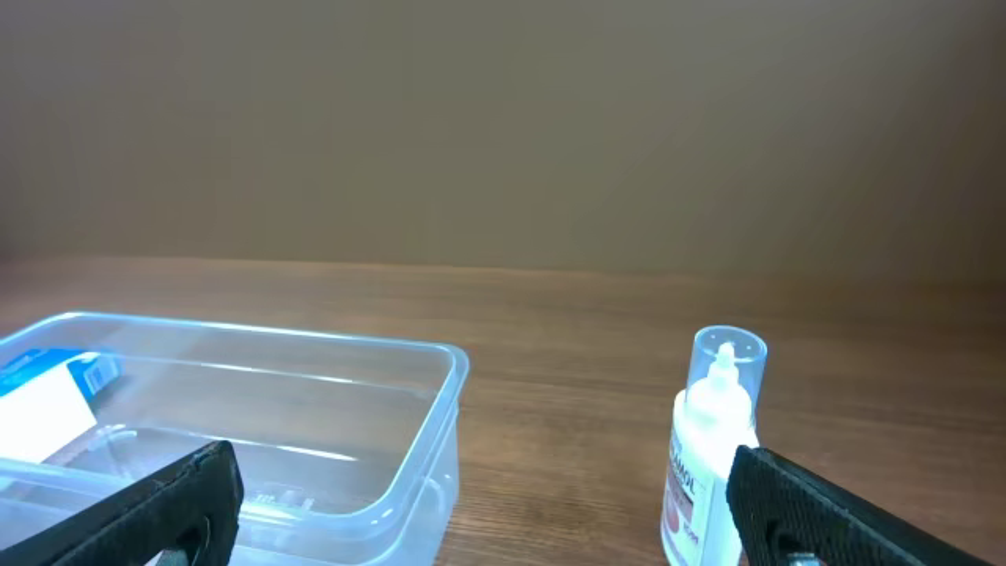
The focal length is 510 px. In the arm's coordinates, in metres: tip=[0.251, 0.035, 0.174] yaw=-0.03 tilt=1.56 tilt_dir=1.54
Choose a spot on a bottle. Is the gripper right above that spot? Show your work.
Bottle: pixel (717, 400)
Spot straight below the gripper: below the image
Error right in the image ~ 0.094 m
Error up in the image ~ 0.109 m
Image right, in the arm's axes = (cos(yaw), sin(yaw)) = (cos(-0.03), sin(-0.03)) = (1.000, -0.030)
Image up, in the arm's axes = (-sin(yaw), cos(yaw)) = (0.030, 1.000)
Move = error right * image right + error up * image up = 0.094 * (1.000, -0.030) + 0.109 * (0.030, 1.000) = (0.097, 0.106) m
New position = tip + move = (0.251, 0.035) + (0.097, 0.106) = (0.348, 0.141) m
Length of the move = sqrt(0.097**2 + 0.106**2) = 0.144 m
Lined up (within 0.02 m)? 0.144 >= 0.02, so no
